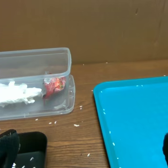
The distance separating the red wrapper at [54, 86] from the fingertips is twenty-five centimetres.
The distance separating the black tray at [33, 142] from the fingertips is twenty-one centimetres.
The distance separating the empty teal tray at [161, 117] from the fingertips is twenty-nine centimetres.
